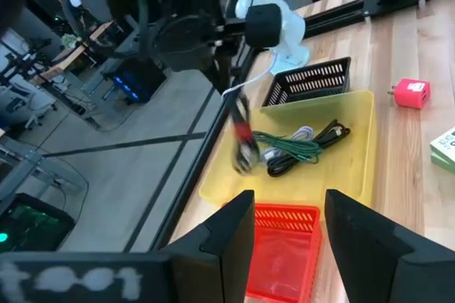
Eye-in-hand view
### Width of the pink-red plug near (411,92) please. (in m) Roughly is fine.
0.04 m.

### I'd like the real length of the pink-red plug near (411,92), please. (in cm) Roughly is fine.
5 cm.

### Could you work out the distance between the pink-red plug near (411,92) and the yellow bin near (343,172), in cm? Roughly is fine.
15 cm.

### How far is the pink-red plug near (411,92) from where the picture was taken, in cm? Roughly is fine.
40 cm.

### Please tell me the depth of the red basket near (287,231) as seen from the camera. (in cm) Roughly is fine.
38 cm.

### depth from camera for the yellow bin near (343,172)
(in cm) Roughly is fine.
41 cm.

